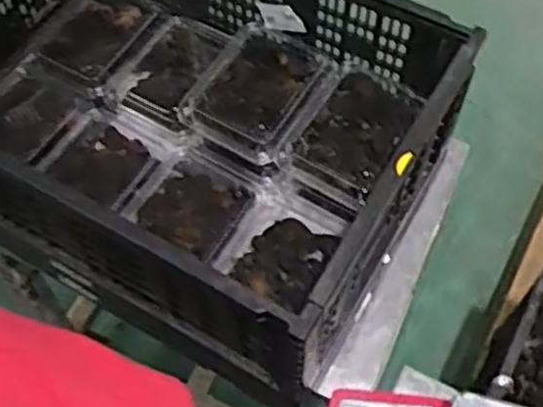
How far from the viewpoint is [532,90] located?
173.6cm

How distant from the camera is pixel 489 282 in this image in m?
1.56

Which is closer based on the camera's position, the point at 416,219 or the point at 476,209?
the point at 416,219

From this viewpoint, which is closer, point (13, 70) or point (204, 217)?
point (204, 217)

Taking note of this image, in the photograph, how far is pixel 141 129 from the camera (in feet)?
3.15

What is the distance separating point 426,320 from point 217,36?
827 mm

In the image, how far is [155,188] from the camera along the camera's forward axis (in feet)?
3.02

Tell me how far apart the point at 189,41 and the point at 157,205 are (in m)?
0.26

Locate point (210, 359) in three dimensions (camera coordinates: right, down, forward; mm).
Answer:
(-66, 168, 837)

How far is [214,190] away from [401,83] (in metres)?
0.26

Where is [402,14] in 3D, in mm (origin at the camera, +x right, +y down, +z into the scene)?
(143, -208, 830)

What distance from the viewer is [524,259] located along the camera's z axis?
4.612 ft

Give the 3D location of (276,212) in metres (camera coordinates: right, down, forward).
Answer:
(0.006, 0.010, 0.901)

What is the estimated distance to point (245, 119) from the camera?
0.88 meters

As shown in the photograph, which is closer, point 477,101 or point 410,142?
point 410,142

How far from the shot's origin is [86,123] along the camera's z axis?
96.0 cm

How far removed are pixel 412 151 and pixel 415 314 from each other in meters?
0.93

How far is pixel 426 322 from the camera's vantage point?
1588 millimetres

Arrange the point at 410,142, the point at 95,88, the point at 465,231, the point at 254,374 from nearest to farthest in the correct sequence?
the point at 410,142
the point at 254,374
the point at 95,88
the point at 465,231

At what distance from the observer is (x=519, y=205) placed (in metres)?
1.62

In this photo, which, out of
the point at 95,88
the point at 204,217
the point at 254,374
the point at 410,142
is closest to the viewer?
the point at 410,142

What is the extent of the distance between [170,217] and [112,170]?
3.89 inches

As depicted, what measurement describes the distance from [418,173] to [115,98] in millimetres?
405
